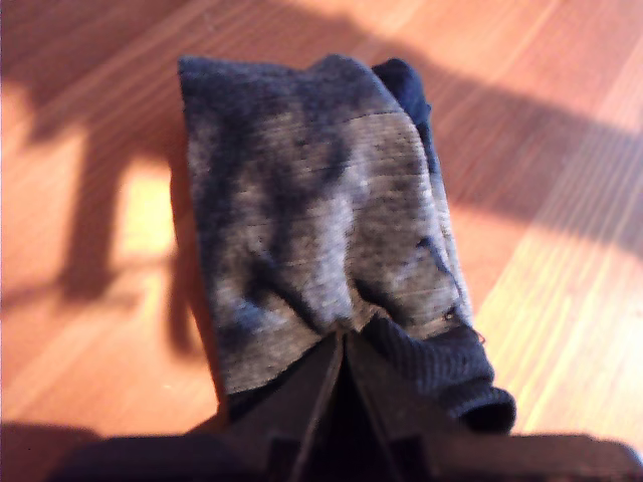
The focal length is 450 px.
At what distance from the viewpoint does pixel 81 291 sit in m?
0.117

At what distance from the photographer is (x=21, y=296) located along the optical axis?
11.3cm

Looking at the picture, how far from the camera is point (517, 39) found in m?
0.195

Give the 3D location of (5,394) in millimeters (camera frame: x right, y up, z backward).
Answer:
(-77, -34, -107)

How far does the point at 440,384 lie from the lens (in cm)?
11.8

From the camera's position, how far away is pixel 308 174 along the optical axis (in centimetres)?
12.0

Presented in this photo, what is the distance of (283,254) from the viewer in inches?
4.58

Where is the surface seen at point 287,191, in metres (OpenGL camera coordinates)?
(-0.012, 0.015, -0.119)

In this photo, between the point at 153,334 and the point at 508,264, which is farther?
the point at 508,264

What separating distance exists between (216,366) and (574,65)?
0.646 feet

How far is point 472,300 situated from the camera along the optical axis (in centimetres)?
15.8

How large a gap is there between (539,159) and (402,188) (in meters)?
0.088

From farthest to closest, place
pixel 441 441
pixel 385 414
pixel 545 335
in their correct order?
pixel 545 335 > pixel 385 414 > pixel 441 441

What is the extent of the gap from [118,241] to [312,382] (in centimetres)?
6.7

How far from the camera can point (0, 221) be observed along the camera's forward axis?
115mm

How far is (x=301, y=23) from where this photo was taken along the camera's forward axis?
15.9 cm

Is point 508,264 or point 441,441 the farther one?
point 508,264

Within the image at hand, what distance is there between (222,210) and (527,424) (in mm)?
123

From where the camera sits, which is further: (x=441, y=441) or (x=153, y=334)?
(x=153, y=334)

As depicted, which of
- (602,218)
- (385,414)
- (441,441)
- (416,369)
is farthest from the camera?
(602,218)

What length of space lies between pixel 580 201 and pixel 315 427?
0.507 ft

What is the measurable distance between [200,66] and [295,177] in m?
0.039

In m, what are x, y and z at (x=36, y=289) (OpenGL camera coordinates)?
(-0.074, -0.010, -0.114)
